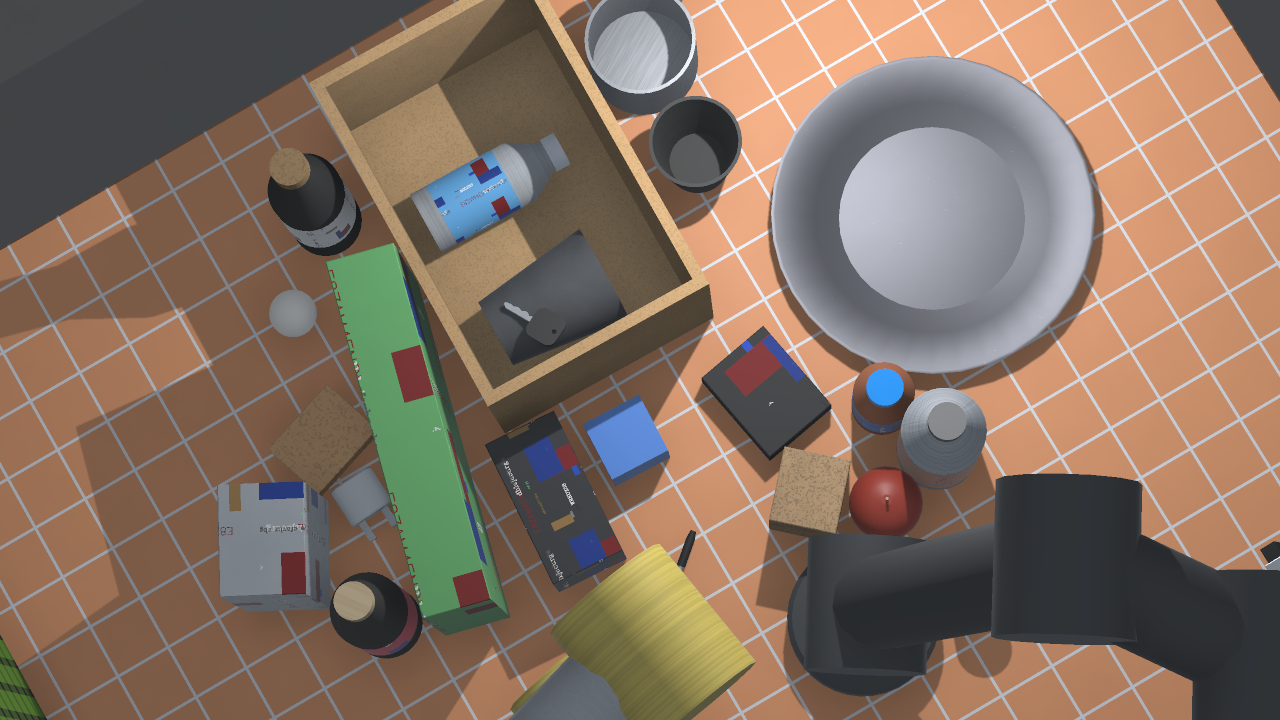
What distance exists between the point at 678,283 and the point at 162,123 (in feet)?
3.76

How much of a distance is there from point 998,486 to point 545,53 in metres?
0.83

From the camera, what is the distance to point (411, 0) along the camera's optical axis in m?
3.94

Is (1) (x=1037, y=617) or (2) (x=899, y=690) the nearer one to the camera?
(1) (x=1037, y=617)

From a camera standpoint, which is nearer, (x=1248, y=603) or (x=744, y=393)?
(x=1248, y=603)

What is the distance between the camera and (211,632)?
2.93 meters

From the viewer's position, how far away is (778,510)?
284.7cm

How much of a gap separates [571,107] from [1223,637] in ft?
3.02

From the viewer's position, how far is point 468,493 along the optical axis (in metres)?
2.83

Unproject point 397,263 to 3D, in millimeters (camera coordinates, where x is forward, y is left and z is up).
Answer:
(2772, 191, 76)

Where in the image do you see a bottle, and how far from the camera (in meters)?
(941, 438), 2.742 meters

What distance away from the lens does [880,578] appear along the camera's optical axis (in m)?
2.59

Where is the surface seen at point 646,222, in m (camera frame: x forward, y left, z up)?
(2.961, -0.005, 0.116)

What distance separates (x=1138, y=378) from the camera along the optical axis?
115.27 inches

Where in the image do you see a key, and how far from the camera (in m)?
[541, 324], 2.868 m

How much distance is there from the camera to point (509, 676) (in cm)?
291.3

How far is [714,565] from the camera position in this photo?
2.92 m

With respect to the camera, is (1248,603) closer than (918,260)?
Yes

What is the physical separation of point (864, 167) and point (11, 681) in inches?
32.45
